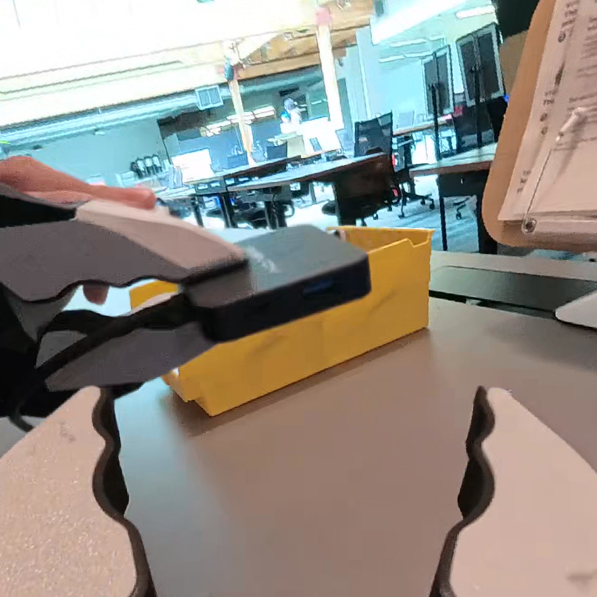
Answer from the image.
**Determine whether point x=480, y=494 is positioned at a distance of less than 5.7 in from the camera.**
Yes.

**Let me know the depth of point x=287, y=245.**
198 mm.

